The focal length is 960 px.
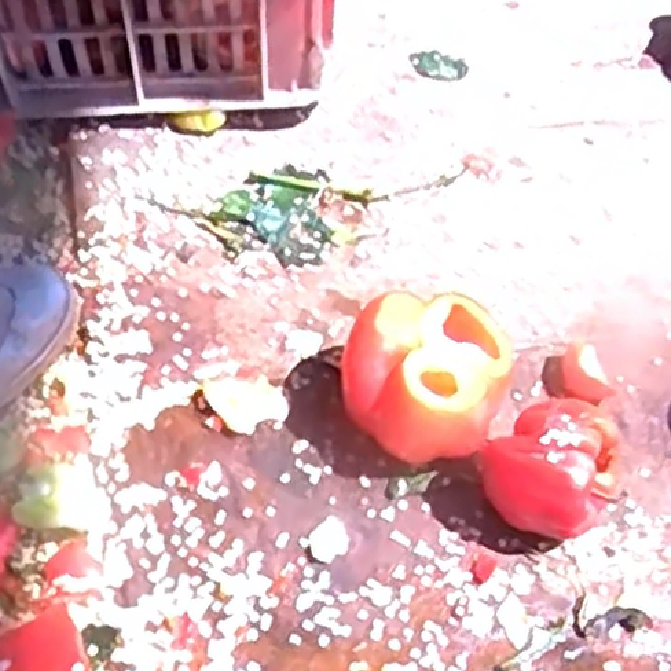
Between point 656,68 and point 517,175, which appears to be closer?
point 517,175

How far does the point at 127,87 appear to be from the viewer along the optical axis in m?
0.649

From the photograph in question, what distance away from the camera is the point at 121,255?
1.977 feet

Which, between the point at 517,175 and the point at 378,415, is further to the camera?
the point at 517,175

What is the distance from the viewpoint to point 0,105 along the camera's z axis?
2.129 ft

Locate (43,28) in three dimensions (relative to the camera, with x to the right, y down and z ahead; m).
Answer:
(-0.181, -0.190, 0.610)

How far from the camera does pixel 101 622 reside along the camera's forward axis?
46.7 centimetres

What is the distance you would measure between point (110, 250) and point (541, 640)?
34.4 cm

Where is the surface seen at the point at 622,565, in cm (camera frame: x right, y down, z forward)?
(15.1, 12.2, 49.9)

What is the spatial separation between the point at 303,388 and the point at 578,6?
0.439m

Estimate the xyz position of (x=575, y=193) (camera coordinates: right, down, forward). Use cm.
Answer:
(16.6, -9.8, 66.9)

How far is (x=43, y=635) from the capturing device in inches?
18.21

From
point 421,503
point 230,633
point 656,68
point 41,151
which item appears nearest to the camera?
point 230,633

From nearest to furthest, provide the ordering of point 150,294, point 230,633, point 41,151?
point 230,633 → point 150,294 → point 41,151

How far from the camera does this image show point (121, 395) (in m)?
0.545

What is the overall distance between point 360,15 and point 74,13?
0.248 m

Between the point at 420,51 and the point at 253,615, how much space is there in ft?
1.484

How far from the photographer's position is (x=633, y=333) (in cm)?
58.9

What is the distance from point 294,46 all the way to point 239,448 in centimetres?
28.0

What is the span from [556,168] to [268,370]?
26.8 centimetres

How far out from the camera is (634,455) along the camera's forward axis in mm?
542

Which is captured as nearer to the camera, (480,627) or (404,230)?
(480,627)

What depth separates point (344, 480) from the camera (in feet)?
1.708
